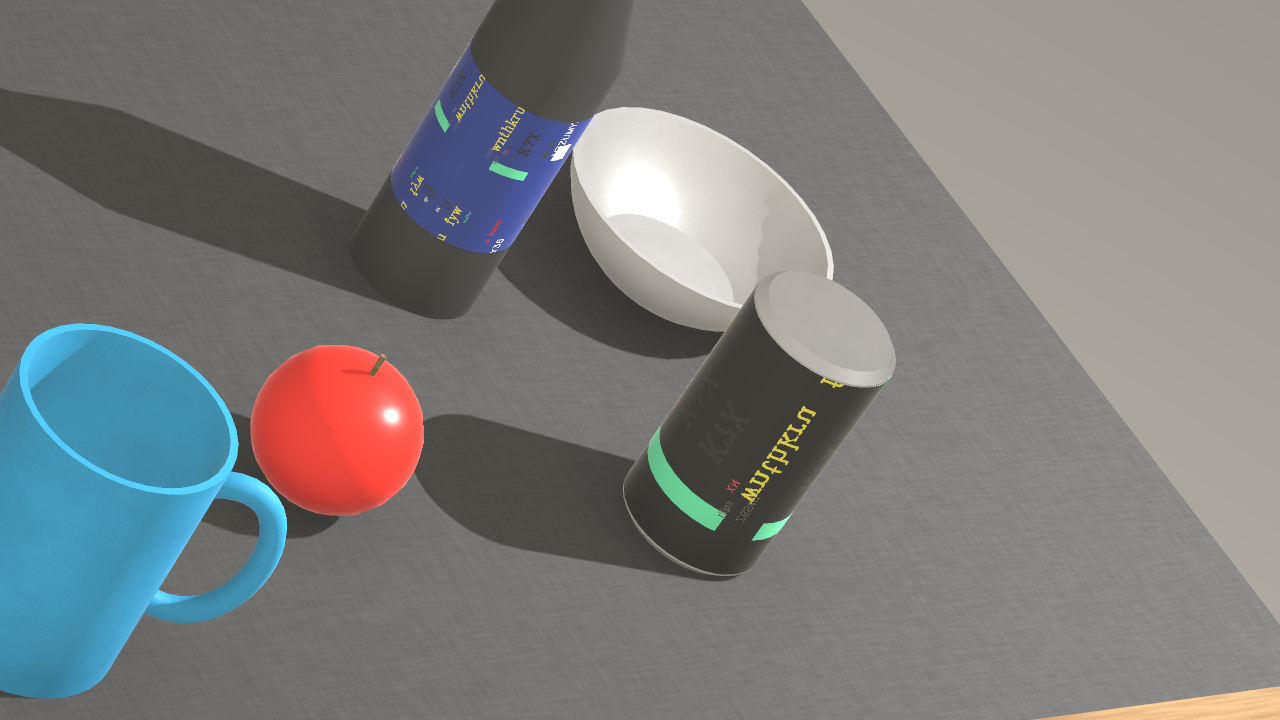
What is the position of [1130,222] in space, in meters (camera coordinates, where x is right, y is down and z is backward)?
(0.467, -0.131, -3.981)

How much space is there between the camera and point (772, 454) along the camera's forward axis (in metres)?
1.703

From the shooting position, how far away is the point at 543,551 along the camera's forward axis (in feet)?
5.592

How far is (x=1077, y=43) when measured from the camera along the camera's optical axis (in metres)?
4.202

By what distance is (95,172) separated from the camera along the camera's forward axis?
174.3cm

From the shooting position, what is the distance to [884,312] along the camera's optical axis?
6.471 feet

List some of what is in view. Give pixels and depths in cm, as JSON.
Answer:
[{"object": "mug", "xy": [102, 523], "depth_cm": 144.1}]

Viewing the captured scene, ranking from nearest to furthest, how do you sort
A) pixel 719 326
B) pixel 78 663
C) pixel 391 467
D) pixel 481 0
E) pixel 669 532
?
pixel 78 663, pixel 391 467, pixel 669 532, pixel 719 326, pixel 481 0

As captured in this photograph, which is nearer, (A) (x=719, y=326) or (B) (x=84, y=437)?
(B) (x=84, y=437)

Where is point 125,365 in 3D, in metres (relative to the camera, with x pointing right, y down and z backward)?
(-0.184, 0.002, -1.500)

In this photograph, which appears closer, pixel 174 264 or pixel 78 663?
pixel 78 663

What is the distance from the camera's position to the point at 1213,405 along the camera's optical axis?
3.804 meters

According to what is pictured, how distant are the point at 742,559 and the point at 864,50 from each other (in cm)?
226.5

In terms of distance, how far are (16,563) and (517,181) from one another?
36.2 centimetres

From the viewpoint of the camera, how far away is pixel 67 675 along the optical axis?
4.892ft

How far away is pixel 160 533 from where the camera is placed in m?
1.453

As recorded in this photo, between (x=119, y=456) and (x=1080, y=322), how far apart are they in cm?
235.0

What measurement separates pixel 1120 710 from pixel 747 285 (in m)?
0.966
